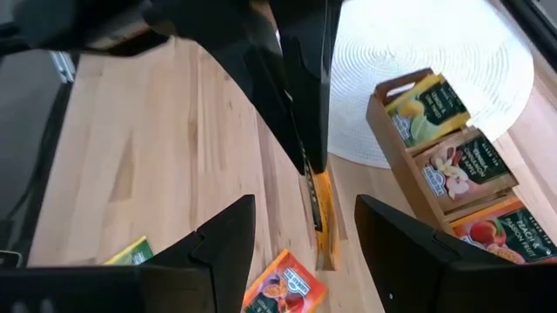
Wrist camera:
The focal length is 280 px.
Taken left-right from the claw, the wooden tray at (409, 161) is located 12.2 cm right.
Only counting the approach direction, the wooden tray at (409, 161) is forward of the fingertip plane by 18.1 cm.
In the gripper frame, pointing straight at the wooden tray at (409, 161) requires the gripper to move down.
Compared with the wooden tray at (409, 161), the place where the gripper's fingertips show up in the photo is lower.
